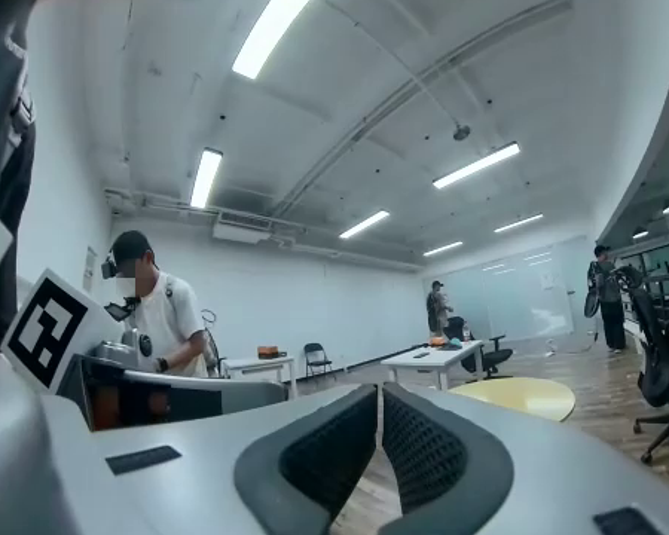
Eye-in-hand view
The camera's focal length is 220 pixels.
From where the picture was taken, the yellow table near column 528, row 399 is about 59.8 cm away.
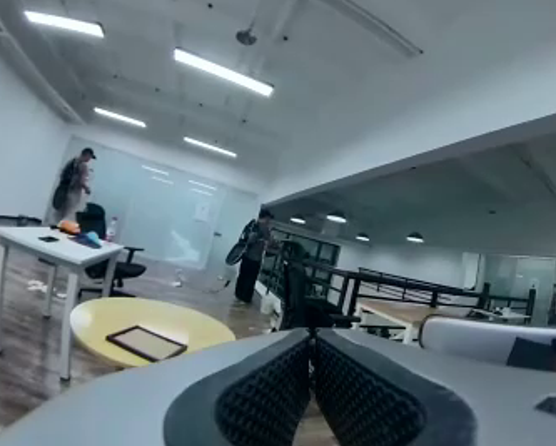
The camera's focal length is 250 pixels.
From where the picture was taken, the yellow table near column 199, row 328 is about 100.9 cm away.
